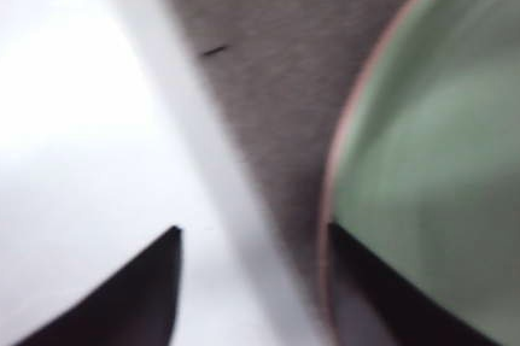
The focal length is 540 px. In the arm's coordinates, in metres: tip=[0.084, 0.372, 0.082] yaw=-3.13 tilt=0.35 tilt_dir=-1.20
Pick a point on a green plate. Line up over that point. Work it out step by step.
Green plate: at (479, 162)
Going straight down, the gripper lands at: (276, 195)
Error right in the picture: about 0.062 m
Error up in the picture: about 0.013 m
Picture right, in the arm's axes = (cos(yaw), sin(yaw)) = (cos(-3.13), sin(-3.13)) = (-1.000, -0.012)
Picture up, in the arm's axes = (-sin(yaw), cos(yaw)) = (0.012, -1.000)
Move = error right * picture right + error up * picture up = 0.062 * (-1.000, -0.012) + 0.013 * (0.012, -1.000) = (-0.062, -0.014) m
Goal = tip + move = (0.084, 0.372) + (-0.062, -0.014) = (0.022, 0.358) m
Length of the move = sqrt((-0.062)^2 + (-0.014)^2) = 0.064 m
Lined up before the move (within 0.02 m)? 0.064 >= 0.02, so no
